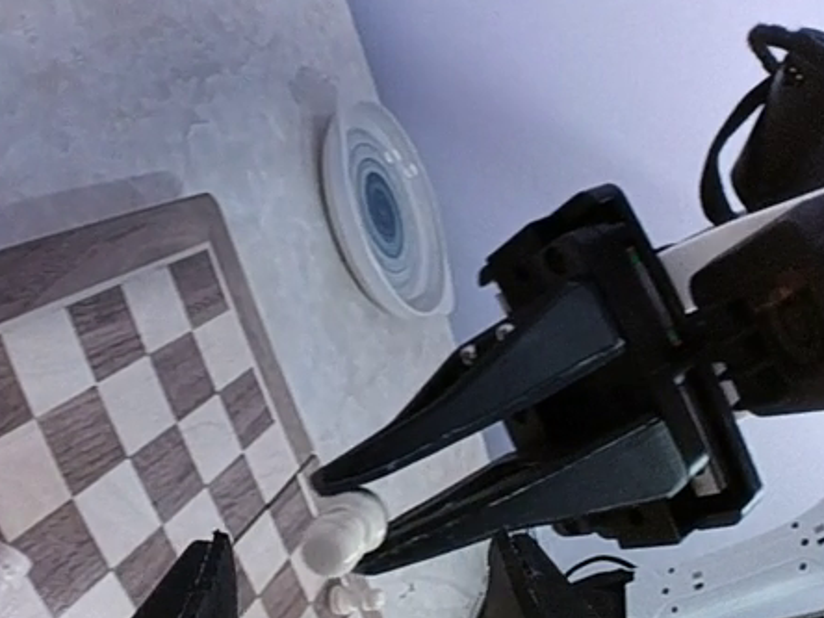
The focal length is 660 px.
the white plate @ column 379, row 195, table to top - 2.4 cm
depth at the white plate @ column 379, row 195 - 54.9 cm
